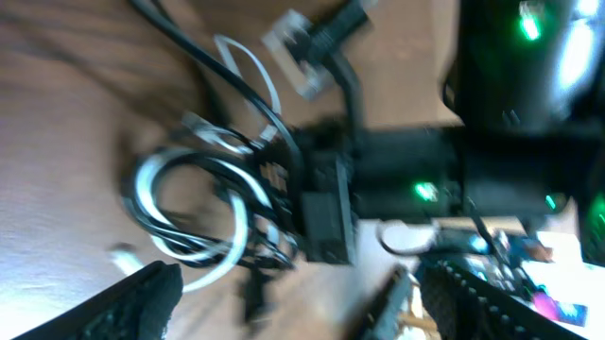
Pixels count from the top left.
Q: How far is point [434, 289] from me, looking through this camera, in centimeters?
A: About 10 centimeters
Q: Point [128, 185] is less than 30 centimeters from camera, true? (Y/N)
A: Y
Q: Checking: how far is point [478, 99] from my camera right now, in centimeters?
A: About 12 centimeters
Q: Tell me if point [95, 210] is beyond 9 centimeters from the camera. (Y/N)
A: Y
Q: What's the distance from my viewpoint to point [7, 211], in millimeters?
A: About 155 millimeters
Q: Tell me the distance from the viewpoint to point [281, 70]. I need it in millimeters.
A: About 319 millimeters
